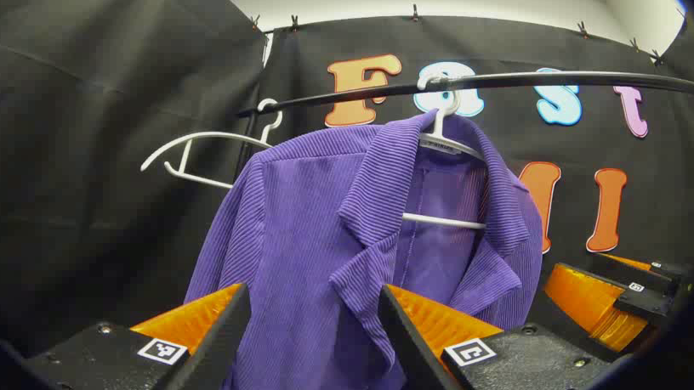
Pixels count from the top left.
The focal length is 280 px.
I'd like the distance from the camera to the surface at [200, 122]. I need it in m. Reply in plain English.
The camera sees the surface at [200, 122] at a depth of 0.706m.

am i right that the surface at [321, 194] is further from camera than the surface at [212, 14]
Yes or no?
no

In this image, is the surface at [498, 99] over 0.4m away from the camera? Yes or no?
yes

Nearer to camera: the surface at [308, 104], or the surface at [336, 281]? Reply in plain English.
Weighing the surface at [308, 104] against the surface at [336, 281] for camera distance, the nearer is the surface at [336, 281].

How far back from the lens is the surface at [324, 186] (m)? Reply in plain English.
The distance between the camera and the surface at [324, 186] comes out to 0.237m.

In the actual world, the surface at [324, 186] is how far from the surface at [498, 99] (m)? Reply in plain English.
The distance separating the surface at [324, 186] and the surface at [498, 99] is roughly 0.788m.

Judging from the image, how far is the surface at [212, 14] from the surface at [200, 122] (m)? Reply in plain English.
In the real scene, the surface at [212, 14] and the surface at [200, 122] are separated by 0.465m, point to point.

